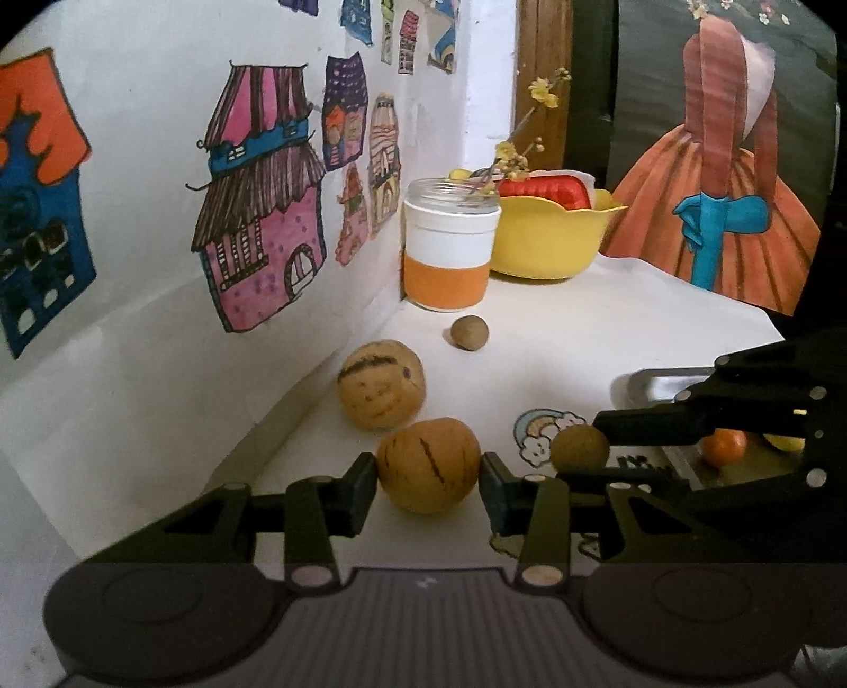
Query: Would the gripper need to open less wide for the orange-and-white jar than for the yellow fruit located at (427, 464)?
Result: no
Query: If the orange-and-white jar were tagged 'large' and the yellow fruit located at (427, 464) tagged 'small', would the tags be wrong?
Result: no
